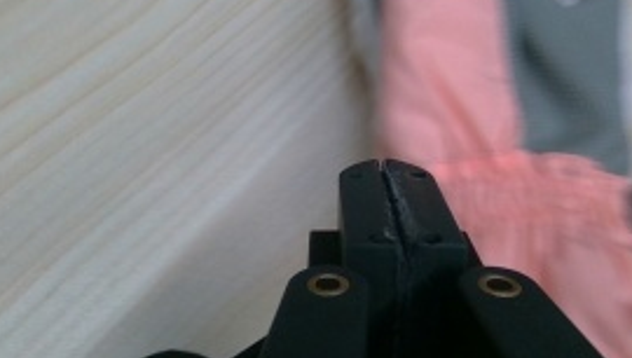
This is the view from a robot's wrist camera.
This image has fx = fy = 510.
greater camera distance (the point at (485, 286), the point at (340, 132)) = the point at (340, 132)
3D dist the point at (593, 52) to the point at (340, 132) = 10.6 cm
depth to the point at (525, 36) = 19.2 cm
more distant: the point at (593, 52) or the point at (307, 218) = the point at (593, 52)
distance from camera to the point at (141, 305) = 14.9 cm
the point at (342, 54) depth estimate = 19.0 cm
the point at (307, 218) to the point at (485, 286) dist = 9.7 cm
